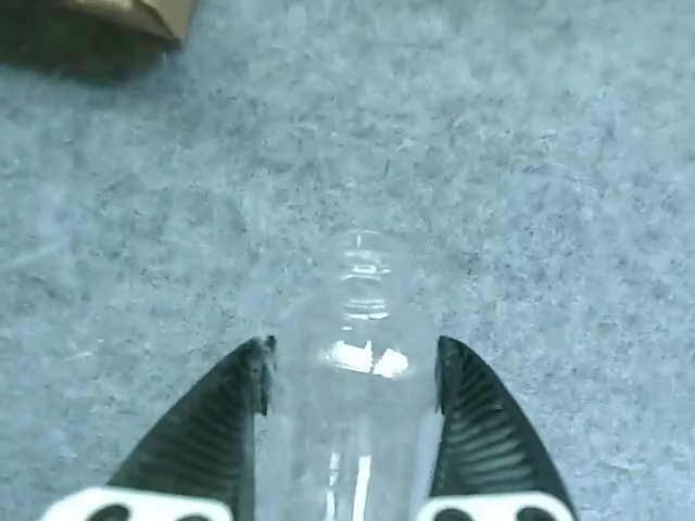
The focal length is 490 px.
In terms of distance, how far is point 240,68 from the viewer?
7.11 inches

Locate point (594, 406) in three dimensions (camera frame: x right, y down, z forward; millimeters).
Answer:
(98, 61, 205)

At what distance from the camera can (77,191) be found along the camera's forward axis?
0.18 metres

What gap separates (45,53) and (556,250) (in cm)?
20.6

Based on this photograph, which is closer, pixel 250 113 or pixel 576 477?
pixel 250 113

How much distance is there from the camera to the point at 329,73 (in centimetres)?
18.2

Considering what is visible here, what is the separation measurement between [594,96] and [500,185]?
0.159 feet

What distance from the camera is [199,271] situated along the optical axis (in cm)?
19.0

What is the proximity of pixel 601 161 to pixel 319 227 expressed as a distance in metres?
0.11

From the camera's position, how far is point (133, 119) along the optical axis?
0.595 feet

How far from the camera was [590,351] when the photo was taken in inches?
7.93

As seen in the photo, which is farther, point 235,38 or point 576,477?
point 576,477

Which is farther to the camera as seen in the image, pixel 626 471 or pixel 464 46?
pixel 626 471

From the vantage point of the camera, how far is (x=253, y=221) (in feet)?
0.62

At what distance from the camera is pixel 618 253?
19.7cm

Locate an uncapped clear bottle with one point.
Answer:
(353, 435)

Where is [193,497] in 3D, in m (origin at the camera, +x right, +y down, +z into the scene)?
(-0.026, 0.037, 0.076)
